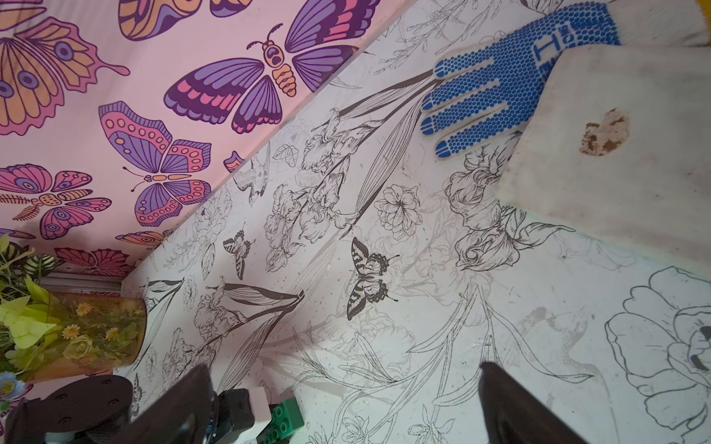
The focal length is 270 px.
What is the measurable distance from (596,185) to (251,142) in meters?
0.517

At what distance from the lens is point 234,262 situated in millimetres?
470

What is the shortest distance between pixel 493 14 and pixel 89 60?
509 mm

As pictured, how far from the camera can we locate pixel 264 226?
0.446 meters

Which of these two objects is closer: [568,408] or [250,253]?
[568,408]

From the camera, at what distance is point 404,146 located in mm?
331

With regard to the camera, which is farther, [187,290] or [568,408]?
[187,290]

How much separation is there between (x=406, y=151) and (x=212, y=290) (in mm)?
411

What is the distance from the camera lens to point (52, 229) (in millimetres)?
570

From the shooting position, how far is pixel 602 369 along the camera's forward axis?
0.655 feet

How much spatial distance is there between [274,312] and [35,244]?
0.654 m

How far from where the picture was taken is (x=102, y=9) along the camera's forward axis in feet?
1.031

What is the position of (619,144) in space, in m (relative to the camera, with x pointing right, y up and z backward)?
(0.199, 0.055, -0.215)

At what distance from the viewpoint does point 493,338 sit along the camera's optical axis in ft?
0.785

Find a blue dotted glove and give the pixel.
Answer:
[509,83]

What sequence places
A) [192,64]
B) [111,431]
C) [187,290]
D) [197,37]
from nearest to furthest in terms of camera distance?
[111,431], [197,37], [192,64], [187,290]

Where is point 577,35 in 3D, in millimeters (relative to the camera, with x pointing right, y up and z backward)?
(187, 147, -240)

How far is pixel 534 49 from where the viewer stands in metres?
0.260

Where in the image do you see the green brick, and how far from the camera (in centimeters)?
[285, 415], 31.7 centimeters
